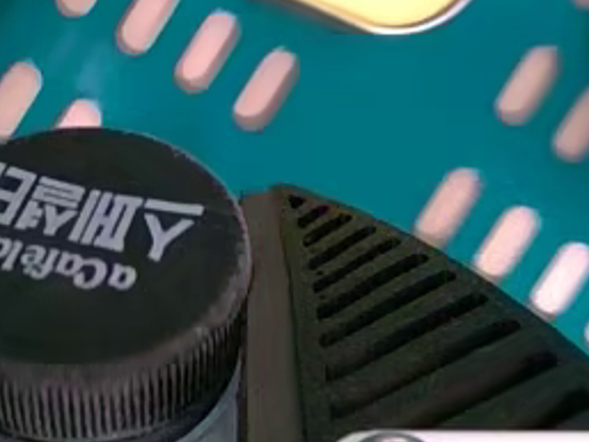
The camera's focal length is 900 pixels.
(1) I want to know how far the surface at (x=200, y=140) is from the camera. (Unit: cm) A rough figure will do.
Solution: 23
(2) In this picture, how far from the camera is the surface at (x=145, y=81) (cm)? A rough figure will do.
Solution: 22
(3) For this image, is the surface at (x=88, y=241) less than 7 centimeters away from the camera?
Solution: No
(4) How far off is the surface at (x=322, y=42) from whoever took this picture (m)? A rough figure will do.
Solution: 0.23
